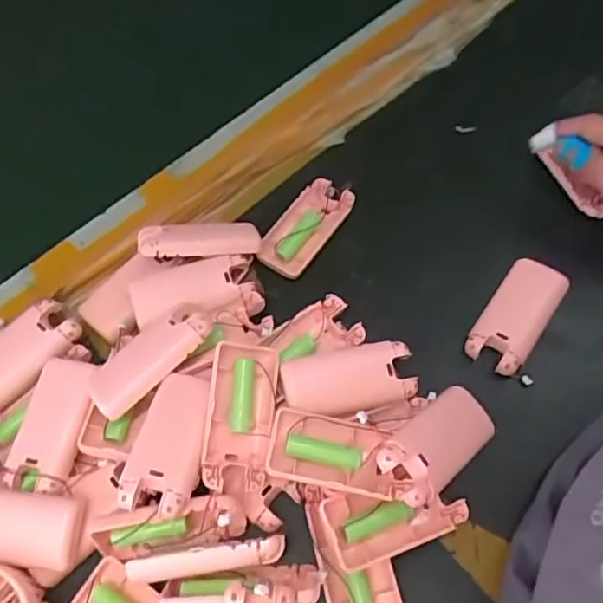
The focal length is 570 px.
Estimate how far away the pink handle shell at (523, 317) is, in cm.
43.3
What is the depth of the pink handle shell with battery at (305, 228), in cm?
47.9
